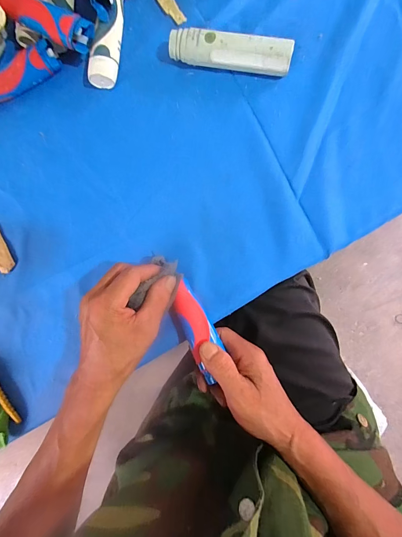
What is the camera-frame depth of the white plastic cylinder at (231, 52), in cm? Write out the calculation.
Edges: (168, 43), (291, 59)
Physical size parallel to the image plane ≈ 14.5 cm
Size in the image = √((291 - 168)² + (59 - 43)²) = 124 px
Focal length ≈ 290 px
Depth = focal length · physical size / size in the image = 290 · 14.5 / 124 = 33.9 cm
